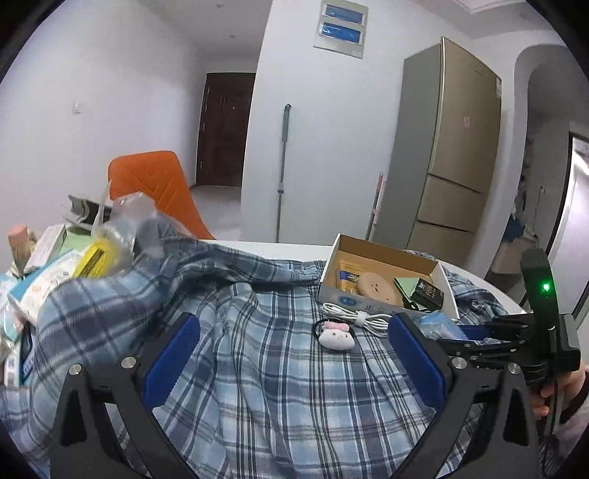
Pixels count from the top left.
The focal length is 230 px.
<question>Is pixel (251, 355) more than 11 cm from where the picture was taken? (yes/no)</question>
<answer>yes</answer>
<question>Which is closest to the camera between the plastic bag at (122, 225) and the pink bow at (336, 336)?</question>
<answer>the plastic bag</answer>
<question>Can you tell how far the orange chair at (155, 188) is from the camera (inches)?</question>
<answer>roughly 27.9 in</answer>
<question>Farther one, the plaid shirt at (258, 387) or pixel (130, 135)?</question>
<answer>pixel (130, 135)</answer>
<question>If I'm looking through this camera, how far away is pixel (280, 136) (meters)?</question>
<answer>roughly 1.271 m</answer>
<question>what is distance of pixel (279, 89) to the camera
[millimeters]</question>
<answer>roughly 1130 mm</answer>
